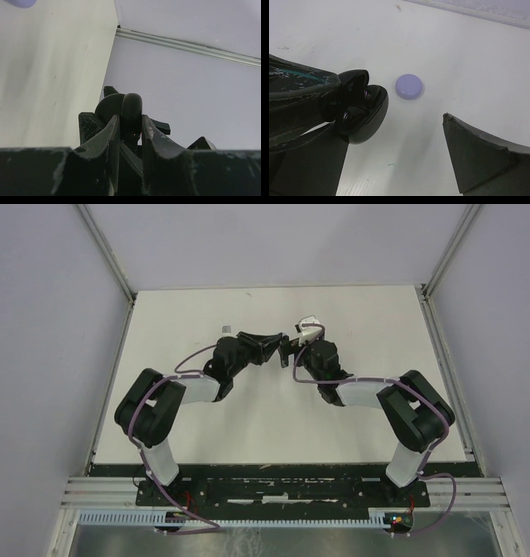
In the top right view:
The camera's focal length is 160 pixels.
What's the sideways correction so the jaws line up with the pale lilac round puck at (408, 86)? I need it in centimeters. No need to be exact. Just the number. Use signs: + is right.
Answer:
2
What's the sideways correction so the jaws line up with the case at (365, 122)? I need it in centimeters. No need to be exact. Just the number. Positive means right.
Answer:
-2
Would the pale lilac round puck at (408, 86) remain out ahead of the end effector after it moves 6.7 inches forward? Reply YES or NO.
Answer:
NO
